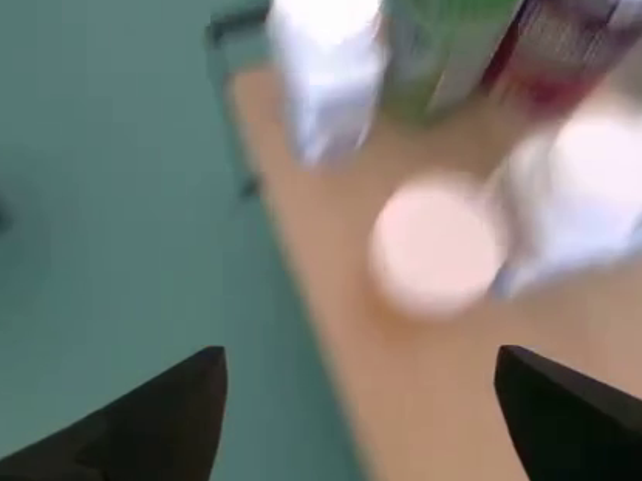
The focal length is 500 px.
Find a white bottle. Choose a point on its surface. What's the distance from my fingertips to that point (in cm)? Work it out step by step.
Where the fingertips would meet: at (359, 364), depth ~ 10.9 cm
White bottle: at (325, 30), depth ~ 17.4 cm
Forward = object depth - fingertip depth = 17.4 - 10.9 = 6.5 cm
Right of the fingertips ~ -0.6 cm
Down from the fingertips ~ -10.5 cm
Distance = sqrt(forward**2 + right**2 + down**2) = sqrt(6.5**2 + (-0.6)**2 + (-10.5)**2) = 12.4 cm
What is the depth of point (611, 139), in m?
0.17
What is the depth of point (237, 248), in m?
0.39
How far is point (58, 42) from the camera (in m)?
0.42
